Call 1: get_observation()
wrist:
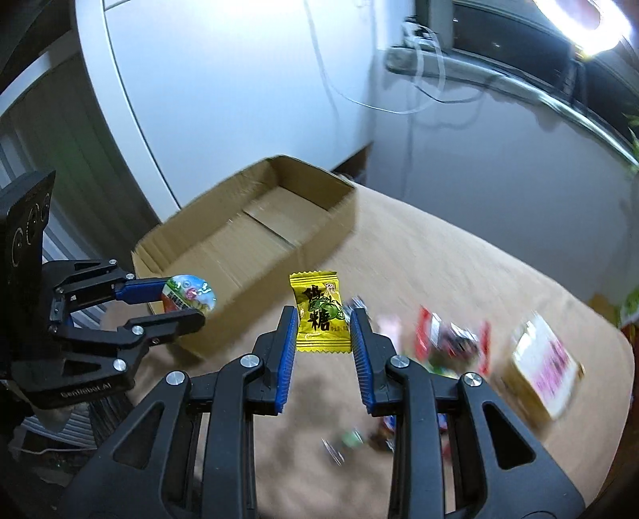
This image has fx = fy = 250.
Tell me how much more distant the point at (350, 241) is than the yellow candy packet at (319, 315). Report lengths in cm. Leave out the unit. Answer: 18.8
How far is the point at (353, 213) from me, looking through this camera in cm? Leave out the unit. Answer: 29.3
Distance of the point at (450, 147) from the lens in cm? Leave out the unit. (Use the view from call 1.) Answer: 58.1
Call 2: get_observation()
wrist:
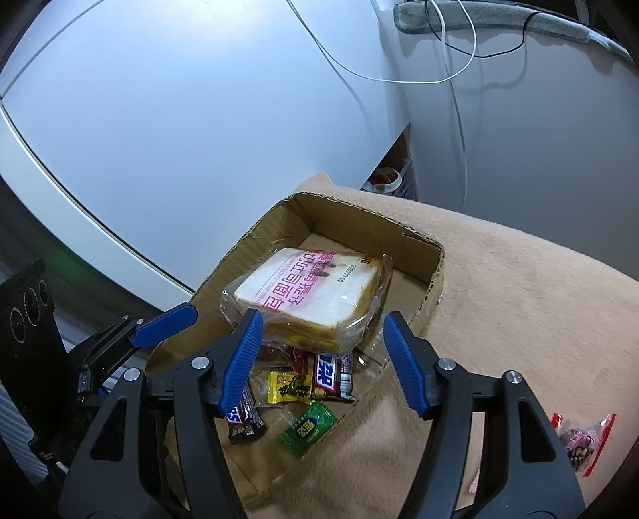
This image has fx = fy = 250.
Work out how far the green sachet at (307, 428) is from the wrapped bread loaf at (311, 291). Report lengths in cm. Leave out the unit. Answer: 10.9
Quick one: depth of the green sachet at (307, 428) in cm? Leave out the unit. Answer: 15.2
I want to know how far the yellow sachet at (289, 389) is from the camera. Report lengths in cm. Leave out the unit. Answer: 17.3
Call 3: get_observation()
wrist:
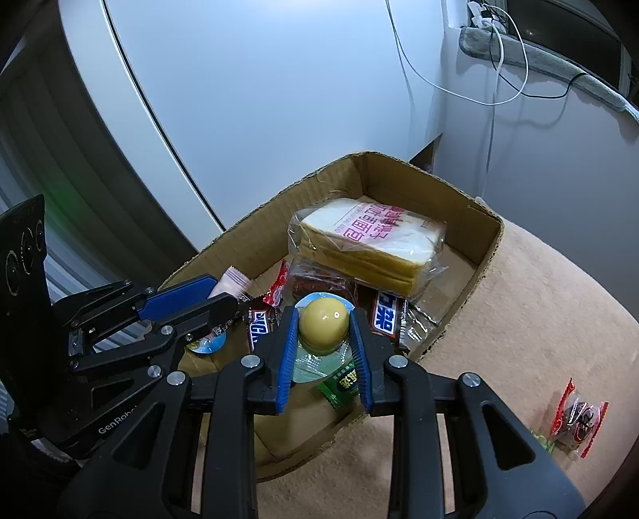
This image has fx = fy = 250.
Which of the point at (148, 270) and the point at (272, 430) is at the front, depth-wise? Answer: point at (272, 430)
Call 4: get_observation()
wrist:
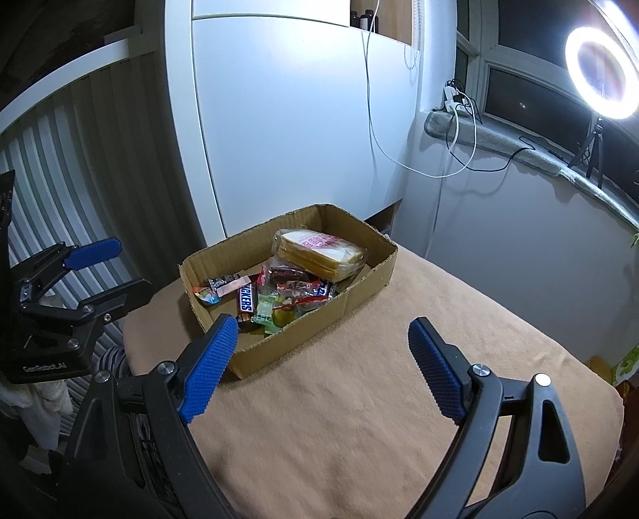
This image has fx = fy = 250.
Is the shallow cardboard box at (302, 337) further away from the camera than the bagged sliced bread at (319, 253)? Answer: no
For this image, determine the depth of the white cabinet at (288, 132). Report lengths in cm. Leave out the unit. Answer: 39.4
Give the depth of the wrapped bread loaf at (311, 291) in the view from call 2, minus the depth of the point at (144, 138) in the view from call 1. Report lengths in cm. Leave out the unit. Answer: -8.5
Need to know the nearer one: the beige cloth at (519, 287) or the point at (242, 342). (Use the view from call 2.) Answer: point at (242, 342)
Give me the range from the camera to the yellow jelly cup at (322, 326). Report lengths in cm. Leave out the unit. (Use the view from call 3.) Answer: 10.6
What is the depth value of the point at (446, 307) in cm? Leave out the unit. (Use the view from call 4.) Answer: 31.3
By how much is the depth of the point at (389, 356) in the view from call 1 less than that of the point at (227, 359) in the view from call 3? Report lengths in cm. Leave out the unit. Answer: 10.5
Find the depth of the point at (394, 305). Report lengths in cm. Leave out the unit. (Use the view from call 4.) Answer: 32.0
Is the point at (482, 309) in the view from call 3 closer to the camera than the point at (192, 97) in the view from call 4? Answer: yes
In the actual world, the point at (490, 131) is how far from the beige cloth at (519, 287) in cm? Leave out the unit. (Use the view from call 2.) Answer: 47.6
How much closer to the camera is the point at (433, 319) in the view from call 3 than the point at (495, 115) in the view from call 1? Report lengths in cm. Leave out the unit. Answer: 24.7
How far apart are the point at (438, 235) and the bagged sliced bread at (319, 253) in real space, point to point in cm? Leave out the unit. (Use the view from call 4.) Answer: 61.7
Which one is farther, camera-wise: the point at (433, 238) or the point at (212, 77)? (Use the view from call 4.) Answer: point at (433, 238)
